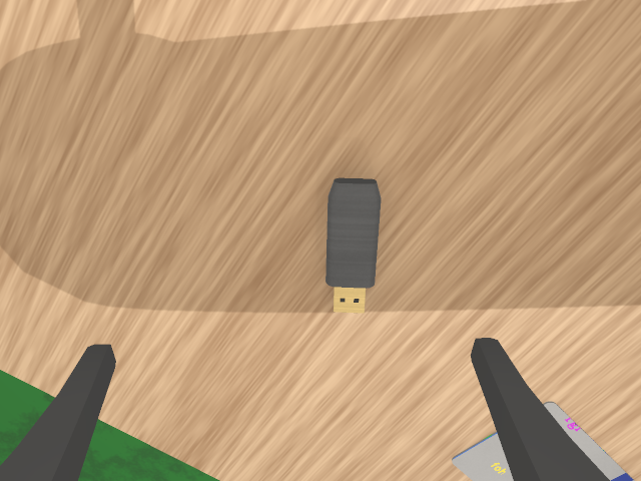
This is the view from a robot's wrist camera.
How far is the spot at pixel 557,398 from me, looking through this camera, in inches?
~8.4in
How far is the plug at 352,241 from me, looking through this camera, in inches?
~7.0in
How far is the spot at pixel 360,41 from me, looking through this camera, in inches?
~6.2in
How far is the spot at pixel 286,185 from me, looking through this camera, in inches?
~7.0in
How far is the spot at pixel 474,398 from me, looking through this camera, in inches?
~8.5in
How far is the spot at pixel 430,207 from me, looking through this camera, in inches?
~7.1in
